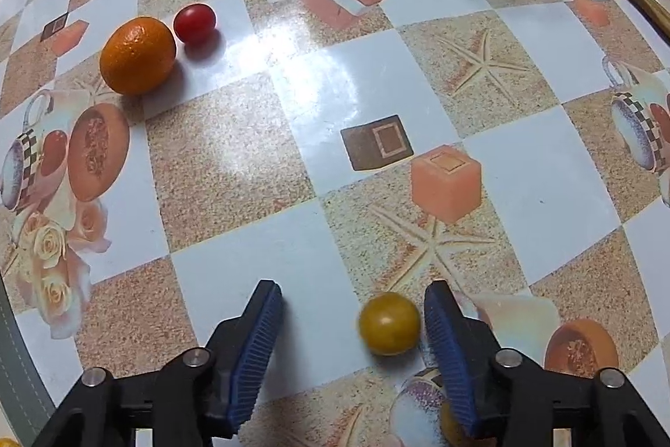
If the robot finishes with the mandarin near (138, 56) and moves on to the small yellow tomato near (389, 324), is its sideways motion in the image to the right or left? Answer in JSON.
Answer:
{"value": "right"}
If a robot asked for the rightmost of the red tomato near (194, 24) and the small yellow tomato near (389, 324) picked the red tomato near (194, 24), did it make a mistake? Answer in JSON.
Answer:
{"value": "yes"}
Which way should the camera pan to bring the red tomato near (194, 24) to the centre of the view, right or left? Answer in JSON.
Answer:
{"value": "left"}
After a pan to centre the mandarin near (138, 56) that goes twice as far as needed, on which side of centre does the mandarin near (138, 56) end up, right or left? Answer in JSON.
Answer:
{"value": "right"}
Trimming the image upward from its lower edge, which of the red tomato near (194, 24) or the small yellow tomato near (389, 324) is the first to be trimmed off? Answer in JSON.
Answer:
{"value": "the small yellow tomato"}
